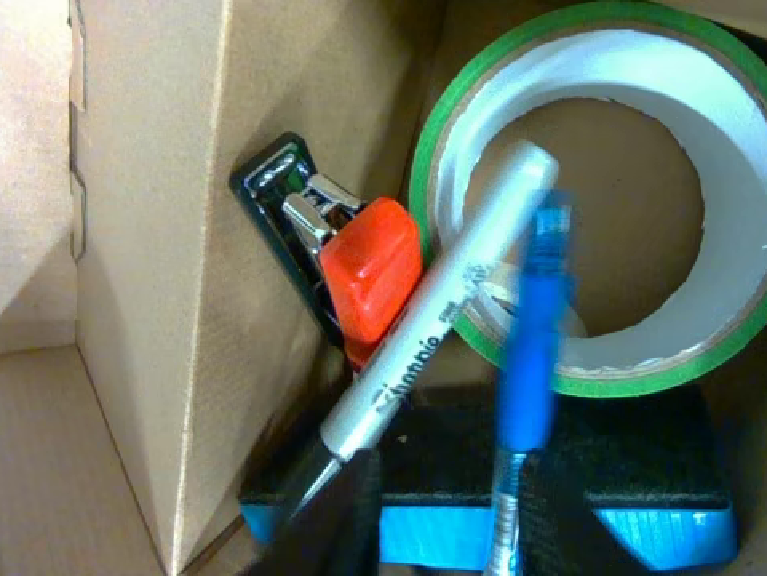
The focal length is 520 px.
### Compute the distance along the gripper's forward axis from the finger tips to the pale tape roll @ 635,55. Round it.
6 cm.

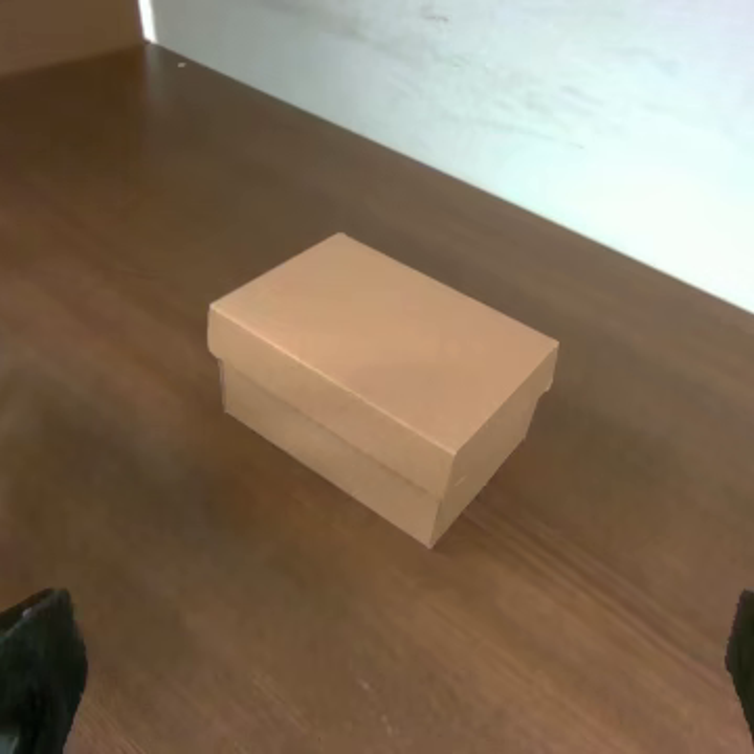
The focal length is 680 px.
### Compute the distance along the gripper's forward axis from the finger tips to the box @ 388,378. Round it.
31 cm.

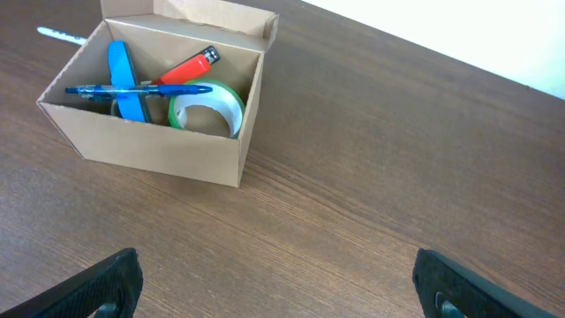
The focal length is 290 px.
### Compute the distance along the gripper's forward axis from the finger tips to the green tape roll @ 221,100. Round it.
29 cm.

